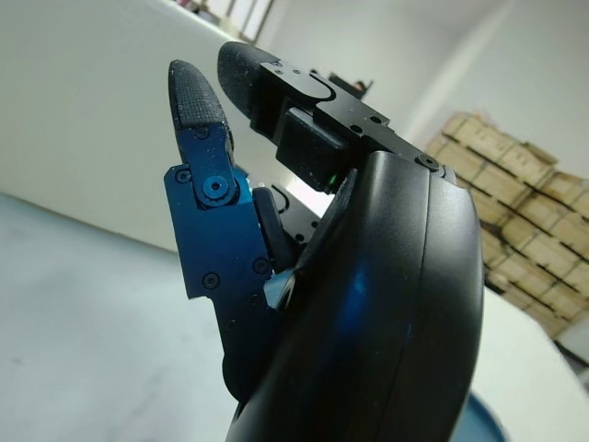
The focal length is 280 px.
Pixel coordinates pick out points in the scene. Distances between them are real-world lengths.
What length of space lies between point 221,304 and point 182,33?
0.154 m

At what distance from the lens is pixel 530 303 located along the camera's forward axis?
114.93 inches

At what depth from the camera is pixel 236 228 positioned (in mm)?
72

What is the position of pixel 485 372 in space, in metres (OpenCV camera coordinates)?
(0.256, 0.199, 0.347)

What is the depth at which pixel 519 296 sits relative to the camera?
2.961m

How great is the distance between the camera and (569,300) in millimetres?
2727

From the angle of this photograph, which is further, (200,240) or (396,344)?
(200,240)

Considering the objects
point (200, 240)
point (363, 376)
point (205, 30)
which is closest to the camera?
point (363, 376)

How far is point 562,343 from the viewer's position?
9.437 feet

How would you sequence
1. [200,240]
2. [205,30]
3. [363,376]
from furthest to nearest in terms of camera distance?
[205,30] > [200,240] > [363,376]

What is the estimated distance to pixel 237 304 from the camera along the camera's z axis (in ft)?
0.229

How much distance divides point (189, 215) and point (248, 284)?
0.93 inches

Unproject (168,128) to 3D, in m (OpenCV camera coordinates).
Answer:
(-0.076, -0.057, 0.180)

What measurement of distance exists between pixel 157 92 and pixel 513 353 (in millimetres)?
589

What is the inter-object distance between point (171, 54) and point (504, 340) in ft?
1.973

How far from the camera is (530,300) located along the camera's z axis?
114.73 inches

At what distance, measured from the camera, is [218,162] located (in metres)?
0.075

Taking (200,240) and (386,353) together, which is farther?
(200,240)

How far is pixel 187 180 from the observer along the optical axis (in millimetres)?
73

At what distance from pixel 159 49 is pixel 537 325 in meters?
0.820

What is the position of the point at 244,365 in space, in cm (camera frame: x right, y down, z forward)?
(-1.0, 3.7, 6.8)

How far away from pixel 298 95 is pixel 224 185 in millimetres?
44
